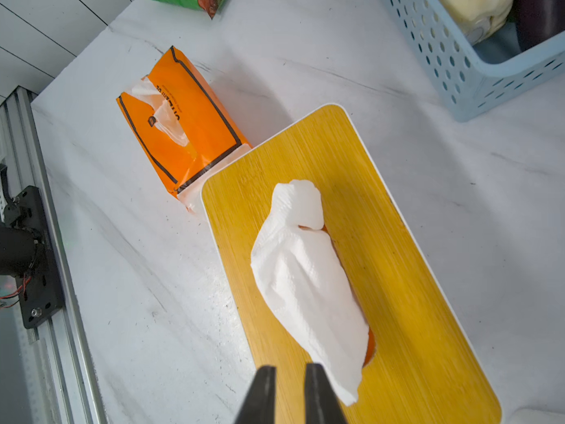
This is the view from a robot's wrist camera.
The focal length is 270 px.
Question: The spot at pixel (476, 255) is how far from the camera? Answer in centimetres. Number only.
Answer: 23.4

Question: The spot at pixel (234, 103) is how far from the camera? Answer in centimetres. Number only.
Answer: 35.5

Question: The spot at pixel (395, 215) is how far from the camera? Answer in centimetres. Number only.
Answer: 17.4

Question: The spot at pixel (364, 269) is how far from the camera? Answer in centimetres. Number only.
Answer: 17.3

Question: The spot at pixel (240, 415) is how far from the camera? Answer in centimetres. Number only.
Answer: 6.9

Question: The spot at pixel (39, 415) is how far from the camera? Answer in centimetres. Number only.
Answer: 35.8

